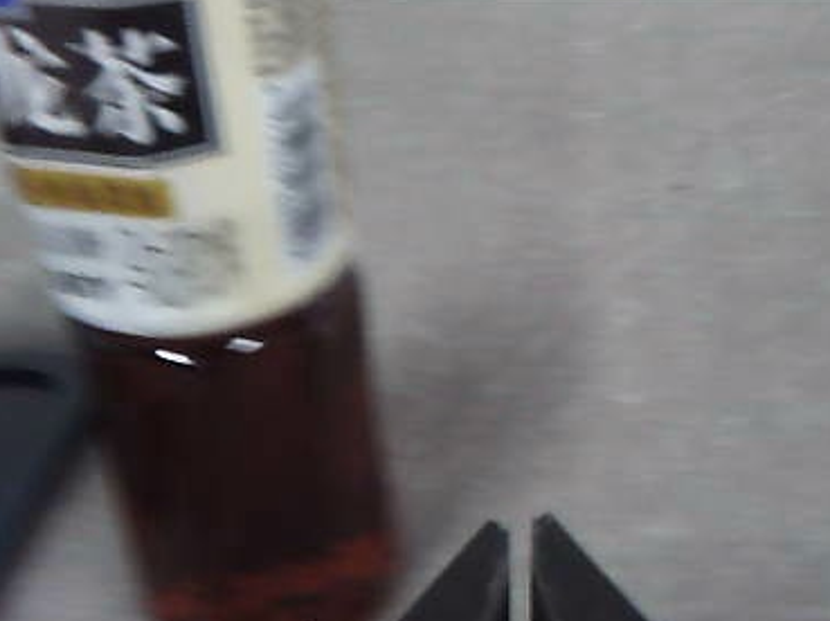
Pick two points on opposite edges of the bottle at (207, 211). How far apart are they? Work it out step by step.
Real span ≈ 5.6 cm
Opposite edges: (37, 241), (341, 188)
Span in the image = √((341 - 37)² + (241 - 188)²) = 309 px
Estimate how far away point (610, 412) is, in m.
0.318
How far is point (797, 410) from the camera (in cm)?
31.8
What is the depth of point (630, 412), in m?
0.318
